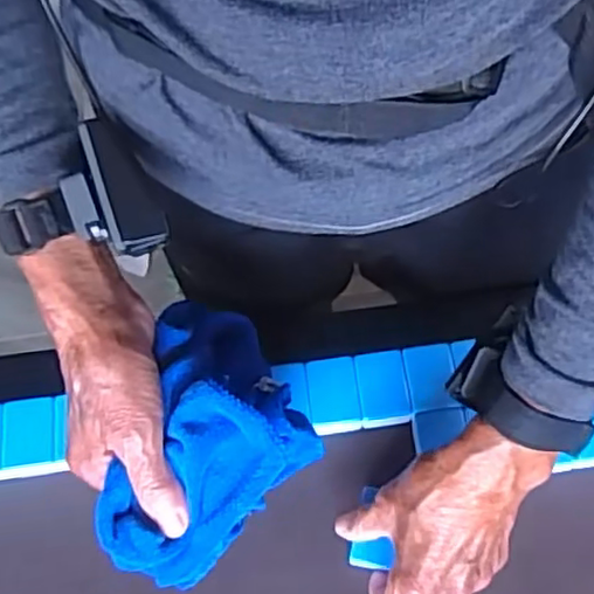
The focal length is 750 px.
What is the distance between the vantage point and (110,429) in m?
0.408

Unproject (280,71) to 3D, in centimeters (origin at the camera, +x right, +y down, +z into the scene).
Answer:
(-0.6, -9.5, 32.4)

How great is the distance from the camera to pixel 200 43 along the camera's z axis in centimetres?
32.7

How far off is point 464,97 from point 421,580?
0.892ft

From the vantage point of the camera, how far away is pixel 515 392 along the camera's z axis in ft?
1.243

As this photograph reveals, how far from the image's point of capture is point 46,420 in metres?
0.563

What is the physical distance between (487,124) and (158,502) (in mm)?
270

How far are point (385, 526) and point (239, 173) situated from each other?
237 mm

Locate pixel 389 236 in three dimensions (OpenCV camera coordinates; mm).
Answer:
(64, -39, 499)

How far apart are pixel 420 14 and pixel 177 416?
0.808 feet

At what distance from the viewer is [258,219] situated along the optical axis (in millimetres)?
467

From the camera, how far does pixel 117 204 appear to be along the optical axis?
1.298 feet

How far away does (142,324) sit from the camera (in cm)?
43.9

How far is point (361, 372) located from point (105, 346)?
216 mm

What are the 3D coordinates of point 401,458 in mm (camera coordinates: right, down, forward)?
(81, 124, 557)

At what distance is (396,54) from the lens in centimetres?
31.0

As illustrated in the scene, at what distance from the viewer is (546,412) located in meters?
0.366
